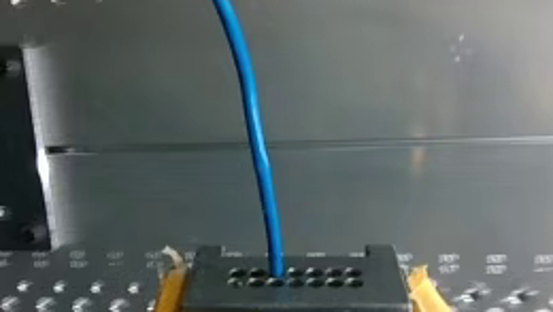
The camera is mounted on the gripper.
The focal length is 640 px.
Input: need distance the spot at pixel (28, 73) to the spot at pixel (213, 162)
A: 5.8 cm
B: 9.5 cm
Output: B
Input: Checking: how far is the spot at pixel (500, 24) from my camera right now?
A: 51.5 cm
B: 26.4 cm
Output: B
Input: What's the camera depth reading for the spot at pixel (528, 260)?
A: 27.6 cm
B: 47.8 cm
Output: A
Input: i need the depth for the spot at pixel (409, 206)
A: 66.2 cm
B: 101.3 cm
C: 28.2 cm
D: 43.2 cm
Output: C
Input: What is the depth value of the spot at pixel (409, 236)?
A: 13.2 cm
B: 28.4 cm
Output: B
Input: Where along the depth axis is the spot at pixel (213, 162), counting from the camera?
A: 242.5 cm
B: 59.7 cm
C: 120.3 cm
D: 29.6 cm
Output: D
